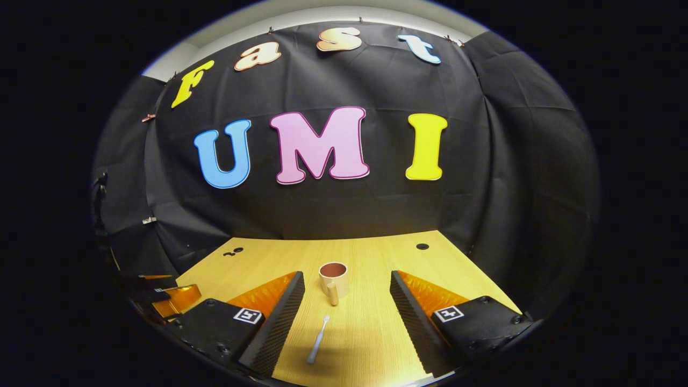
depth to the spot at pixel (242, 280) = 46.4 centimeters.
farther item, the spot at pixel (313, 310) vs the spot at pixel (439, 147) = The spot at pixel (439, 147).
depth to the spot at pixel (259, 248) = 70.7 centimeters.
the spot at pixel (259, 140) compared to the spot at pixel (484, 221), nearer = The spot at pixel (259, 140).
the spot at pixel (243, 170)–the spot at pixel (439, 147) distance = 79.6 centimeters.
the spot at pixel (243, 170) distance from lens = 59.4 centimeters.
